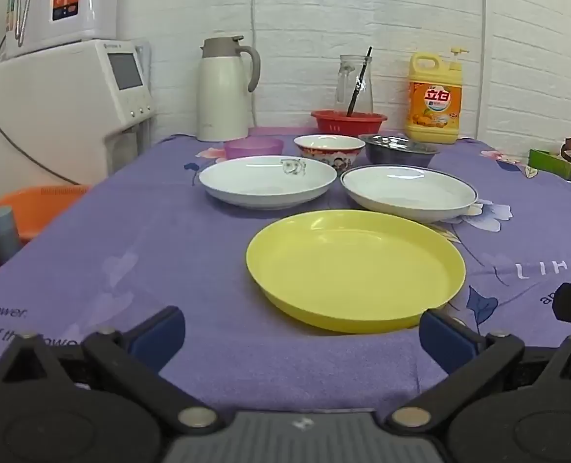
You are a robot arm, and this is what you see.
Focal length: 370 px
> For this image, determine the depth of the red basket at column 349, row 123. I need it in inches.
Depth: 31.1 inches.
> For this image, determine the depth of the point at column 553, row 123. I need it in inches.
Depth: 37.6 inches.
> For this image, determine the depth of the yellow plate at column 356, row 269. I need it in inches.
Depth: 12.2 inches.
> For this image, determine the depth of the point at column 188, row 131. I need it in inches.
Depth: 38.4 inches.
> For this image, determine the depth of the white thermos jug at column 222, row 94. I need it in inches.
Depth: 31.8 inches.
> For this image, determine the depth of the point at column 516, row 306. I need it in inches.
Depth: 9.5 inches.
